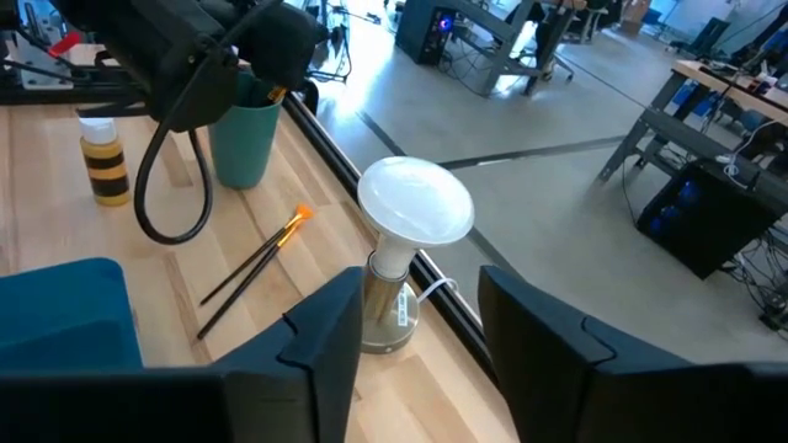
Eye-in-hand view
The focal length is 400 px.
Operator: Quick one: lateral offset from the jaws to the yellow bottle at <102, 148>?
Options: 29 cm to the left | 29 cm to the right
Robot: 29 cm to the left
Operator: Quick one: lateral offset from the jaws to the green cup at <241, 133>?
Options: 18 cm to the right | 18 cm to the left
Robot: 18 cm to the left
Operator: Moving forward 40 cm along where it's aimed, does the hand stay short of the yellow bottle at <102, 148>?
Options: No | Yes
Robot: No
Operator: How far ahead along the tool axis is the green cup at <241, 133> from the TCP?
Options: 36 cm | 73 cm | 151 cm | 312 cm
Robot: 36 cm
